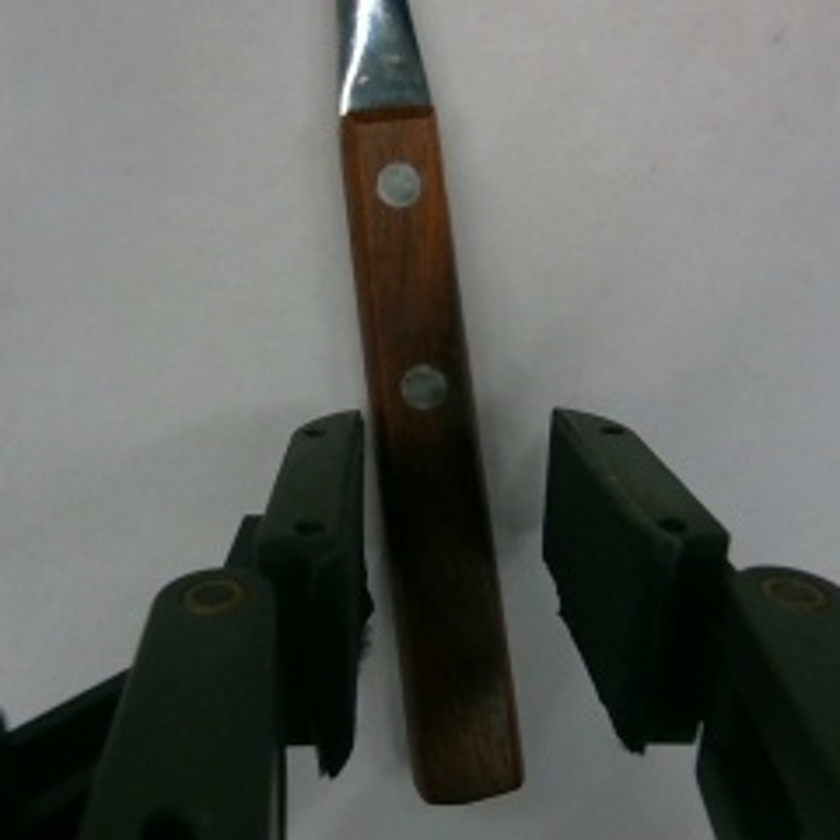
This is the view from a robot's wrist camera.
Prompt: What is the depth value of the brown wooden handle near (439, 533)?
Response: 103 millimeters

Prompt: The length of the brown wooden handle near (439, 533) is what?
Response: 96 millimeters

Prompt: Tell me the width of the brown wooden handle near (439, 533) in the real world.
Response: 13 millimeters

